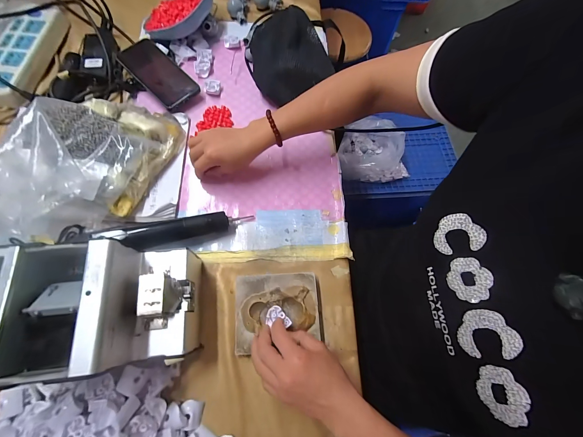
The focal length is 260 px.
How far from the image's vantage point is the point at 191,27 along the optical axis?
1.759ft

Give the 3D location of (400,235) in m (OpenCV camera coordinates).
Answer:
(0.177, 0.028, 0.421)

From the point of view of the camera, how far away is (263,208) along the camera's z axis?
1.440ft

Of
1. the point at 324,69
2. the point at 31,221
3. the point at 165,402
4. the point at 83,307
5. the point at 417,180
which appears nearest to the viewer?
the point at 83,307

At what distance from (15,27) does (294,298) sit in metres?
0.79

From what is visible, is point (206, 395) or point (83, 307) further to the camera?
point (206, 395)

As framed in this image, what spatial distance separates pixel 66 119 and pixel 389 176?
2.827ft

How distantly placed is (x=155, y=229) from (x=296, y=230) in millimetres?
210

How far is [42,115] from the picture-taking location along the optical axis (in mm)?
347

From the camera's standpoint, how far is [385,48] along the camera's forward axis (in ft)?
5.06

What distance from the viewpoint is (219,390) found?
0.35 meters

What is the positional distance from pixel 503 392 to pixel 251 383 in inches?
11.64

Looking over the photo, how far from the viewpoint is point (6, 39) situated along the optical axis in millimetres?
521

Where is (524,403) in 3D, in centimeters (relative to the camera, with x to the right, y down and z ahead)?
(14.6, 11.6, 16.3)

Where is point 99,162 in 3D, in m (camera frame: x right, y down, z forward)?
(-0.289, -0.084, 0.389)

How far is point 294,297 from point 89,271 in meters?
0.24

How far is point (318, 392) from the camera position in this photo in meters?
0.27

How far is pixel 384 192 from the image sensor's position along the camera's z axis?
2.974 feet

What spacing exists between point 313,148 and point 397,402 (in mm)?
454

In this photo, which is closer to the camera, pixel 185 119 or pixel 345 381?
pixel 345 381

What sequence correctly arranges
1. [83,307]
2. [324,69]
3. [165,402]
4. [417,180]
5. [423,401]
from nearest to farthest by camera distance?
[83,307], [165,402], [423,401], [324,69], [417,180]

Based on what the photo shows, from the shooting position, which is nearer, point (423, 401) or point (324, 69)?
point (423, 401)

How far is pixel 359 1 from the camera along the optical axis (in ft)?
3.82
